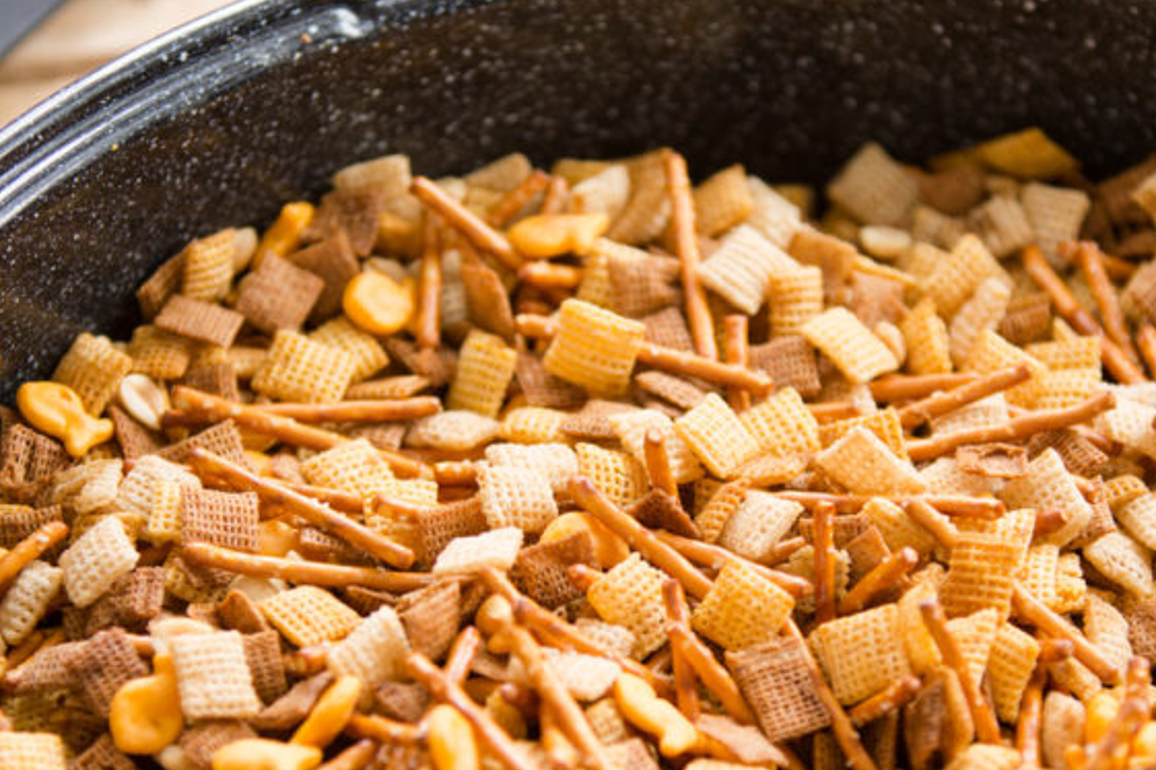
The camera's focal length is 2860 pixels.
The distance between the camera and the pretzel stick seen at (666, 359) comes out to 68.9 centimetres.
Between the pretzel stick seen at (666, 359) and the party snack mix seen at (668, 526), the distance is 5.5 centimetres.
Relative to the camera, the party snack mix sits at a depth of 65.2 centimetres.
